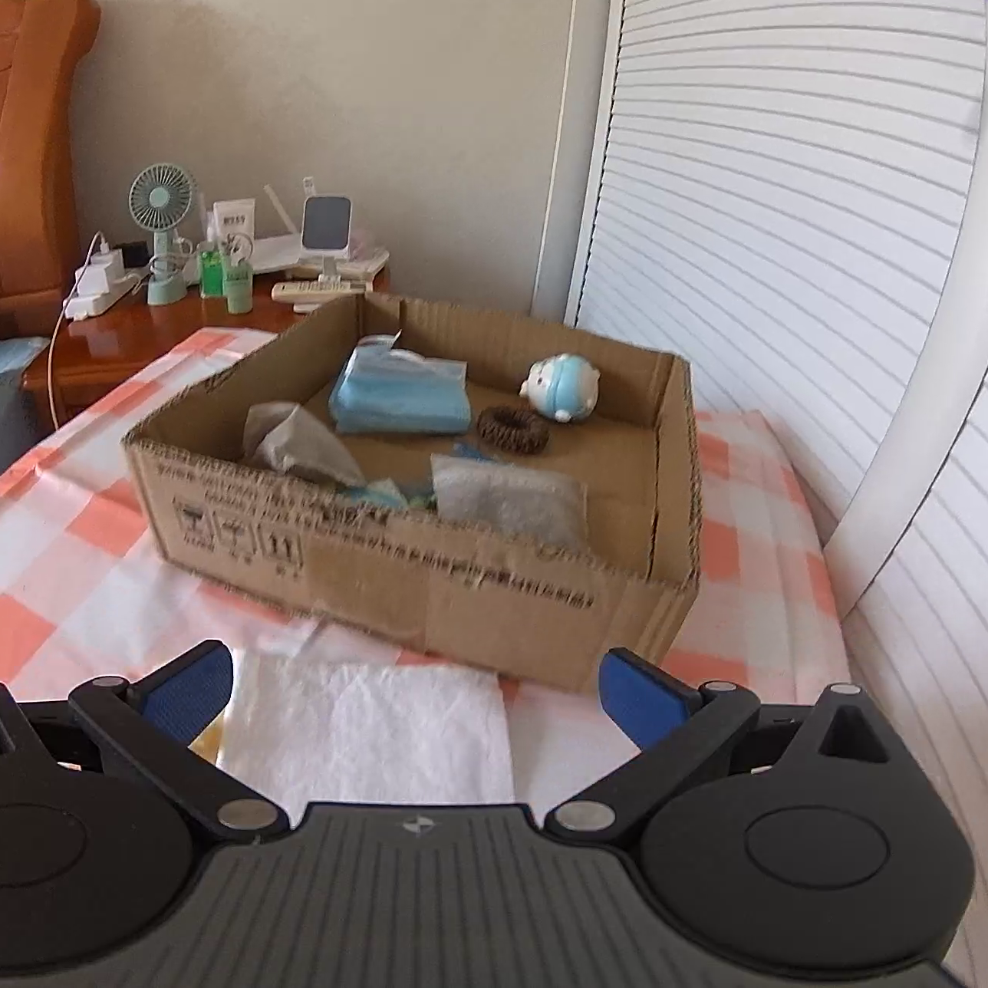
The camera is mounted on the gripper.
What's the distance to the brown scrunchie from the camera position? Use centimetres.
Roughly 34.7 cm.

What's the distance to the small blue-and-white plush from the camera position? Use centimetres.
Roughly 36.1 cm.

What's the distance to the cardboard box @ (x=473, y=594) from the camera position? Use centimetres.
Roughly 21.4 cm.

